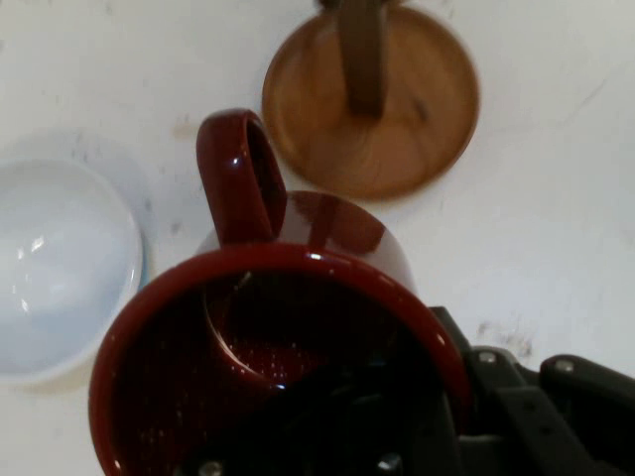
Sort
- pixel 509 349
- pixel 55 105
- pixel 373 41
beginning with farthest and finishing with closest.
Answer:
pixel 55 105, pixel 509 349, pixel 373 41

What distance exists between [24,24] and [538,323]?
44.5cm

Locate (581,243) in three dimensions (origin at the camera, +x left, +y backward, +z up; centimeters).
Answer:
(-16.8, -38.5, -0.4)

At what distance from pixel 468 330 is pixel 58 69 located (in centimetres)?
36.2

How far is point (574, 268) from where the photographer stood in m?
0.382

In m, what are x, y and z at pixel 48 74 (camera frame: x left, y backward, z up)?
(0.208, -0.468, 0.126)

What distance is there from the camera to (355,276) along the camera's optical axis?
0.429ft

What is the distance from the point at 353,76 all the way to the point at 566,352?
0.212 meters

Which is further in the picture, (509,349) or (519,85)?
(519,85)

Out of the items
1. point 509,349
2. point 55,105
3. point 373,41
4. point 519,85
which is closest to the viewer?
point 373,41

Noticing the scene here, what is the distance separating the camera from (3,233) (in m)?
0.425

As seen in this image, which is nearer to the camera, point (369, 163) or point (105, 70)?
point (369, 163)

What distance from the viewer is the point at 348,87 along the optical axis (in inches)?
14.64

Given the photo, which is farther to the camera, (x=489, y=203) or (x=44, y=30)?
(x=44, y=30)

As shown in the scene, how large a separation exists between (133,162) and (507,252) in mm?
271

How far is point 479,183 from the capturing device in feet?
1.321

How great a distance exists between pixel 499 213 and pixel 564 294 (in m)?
0.064

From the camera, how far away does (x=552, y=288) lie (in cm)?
38.1

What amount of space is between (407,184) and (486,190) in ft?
0.174

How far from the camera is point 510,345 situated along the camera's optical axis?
37.7cm

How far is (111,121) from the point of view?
1.484 ft

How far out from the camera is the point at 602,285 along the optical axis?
378 millimetres

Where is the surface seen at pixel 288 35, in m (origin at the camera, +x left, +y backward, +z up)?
(0.022, -0.448, 0.151)
